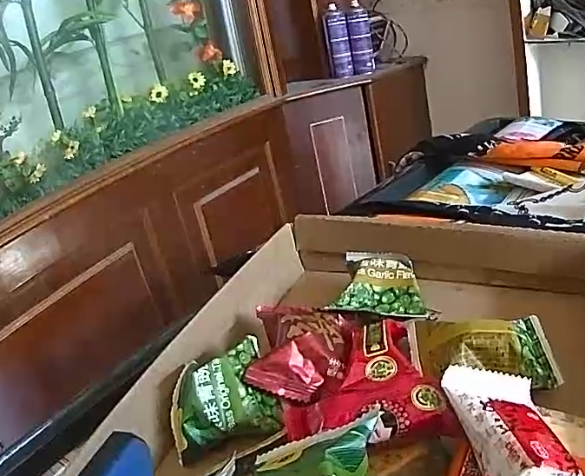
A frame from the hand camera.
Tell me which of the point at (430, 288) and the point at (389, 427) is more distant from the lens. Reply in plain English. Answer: I think the point at (430, 288).
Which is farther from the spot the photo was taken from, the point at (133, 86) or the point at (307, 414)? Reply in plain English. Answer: The point at (133, 86), by depth.
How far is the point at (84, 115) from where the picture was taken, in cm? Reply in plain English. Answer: 104cm, roughly.
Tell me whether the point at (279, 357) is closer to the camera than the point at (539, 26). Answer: Yep
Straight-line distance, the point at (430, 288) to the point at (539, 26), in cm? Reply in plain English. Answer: Just about 123cm.
